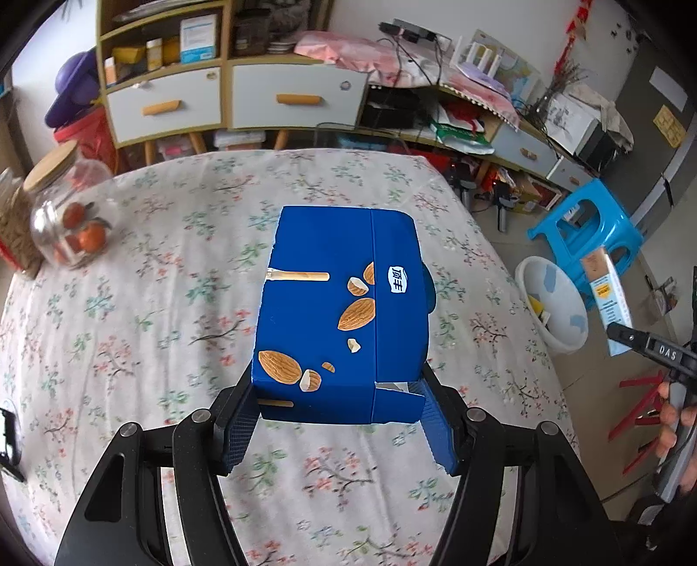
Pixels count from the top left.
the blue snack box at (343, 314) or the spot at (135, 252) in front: the blue snack box at (343, 314)
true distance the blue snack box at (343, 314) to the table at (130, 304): 226 millimetres
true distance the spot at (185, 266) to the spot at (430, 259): 271 millimetres
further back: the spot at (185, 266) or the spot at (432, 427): the spot at (185, 266)
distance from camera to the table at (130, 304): 199 millimetres
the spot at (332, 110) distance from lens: 637 millimetres
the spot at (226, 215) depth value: 277 millimetres
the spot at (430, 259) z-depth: 303 millimetres
